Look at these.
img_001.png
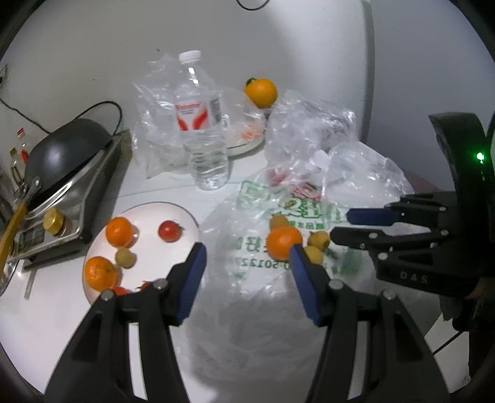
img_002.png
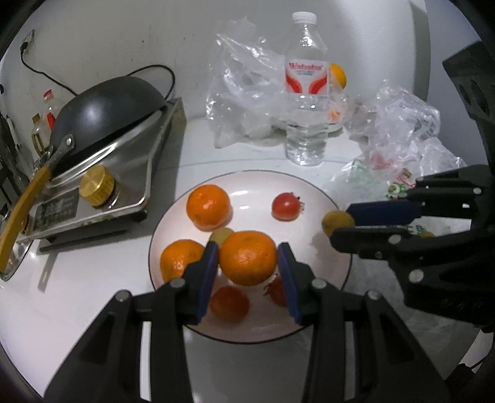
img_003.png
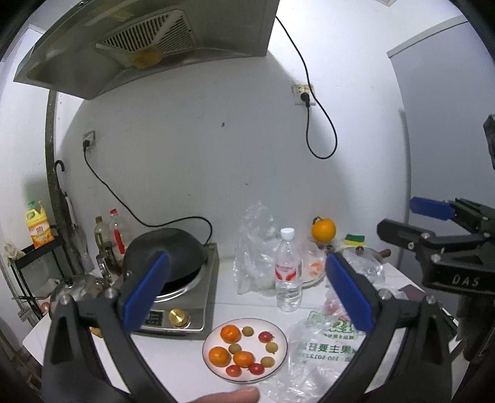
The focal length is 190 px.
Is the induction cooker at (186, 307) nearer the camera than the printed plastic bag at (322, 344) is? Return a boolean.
False
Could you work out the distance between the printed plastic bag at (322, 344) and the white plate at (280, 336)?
3.9 inches
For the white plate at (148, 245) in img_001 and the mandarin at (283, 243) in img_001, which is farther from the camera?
The white plate
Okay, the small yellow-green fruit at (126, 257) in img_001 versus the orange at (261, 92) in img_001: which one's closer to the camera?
The small yellow-green fruit
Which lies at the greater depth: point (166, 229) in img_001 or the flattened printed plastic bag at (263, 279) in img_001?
Point (166, 229) in img_001
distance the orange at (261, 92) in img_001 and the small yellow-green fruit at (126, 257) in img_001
19.5 inches
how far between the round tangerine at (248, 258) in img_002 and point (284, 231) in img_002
3.2 inches
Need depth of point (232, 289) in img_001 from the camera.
7.3 inches
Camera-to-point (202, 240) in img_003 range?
29.9 inches
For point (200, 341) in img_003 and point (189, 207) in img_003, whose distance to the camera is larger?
Point (189, 207) in img_003
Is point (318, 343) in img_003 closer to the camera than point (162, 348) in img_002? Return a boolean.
False
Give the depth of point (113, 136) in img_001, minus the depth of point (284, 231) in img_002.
10.7 inches
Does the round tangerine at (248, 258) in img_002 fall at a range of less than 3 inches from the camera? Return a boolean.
False
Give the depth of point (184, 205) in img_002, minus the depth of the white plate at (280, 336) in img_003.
-5.3 inches
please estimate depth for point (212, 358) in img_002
4.2 inches
